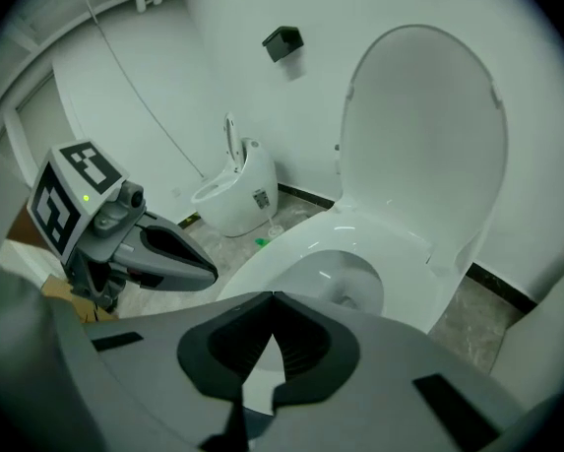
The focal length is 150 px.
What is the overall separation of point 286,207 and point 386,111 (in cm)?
107.5

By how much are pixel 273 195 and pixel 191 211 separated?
43.29 inches

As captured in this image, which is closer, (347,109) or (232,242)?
(347,109)

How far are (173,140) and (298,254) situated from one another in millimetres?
1654

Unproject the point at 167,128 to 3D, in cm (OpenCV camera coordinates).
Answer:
(-112.1, -95.3, 106.4)

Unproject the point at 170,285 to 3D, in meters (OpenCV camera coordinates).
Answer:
(-0.101, 0.055, 0.112)

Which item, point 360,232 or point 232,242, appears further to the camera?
point 232,242

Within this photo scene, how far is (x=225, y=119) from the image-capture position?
86.3 cm

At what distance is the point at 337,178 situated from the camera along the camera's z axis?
855mm

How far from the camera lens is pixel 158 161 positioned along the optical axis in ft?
3.783

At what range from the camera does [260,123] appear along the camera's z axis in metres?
1.086

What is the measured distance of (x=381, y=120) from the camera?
23.6 cm

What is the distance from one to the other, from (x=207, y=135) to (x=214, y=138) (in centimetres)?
8.0

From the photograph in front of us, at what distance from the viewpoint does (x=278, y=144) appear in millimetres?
1094

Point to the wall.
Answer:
[385, 8]

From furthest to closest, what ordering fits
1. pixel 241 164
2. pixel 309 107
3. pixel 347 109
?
1. pixel 241 164
2. pixel 309 107
3. pixel 347 109

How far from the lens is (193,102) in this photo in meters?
1.076

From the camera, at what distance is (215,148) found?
140.6 cm
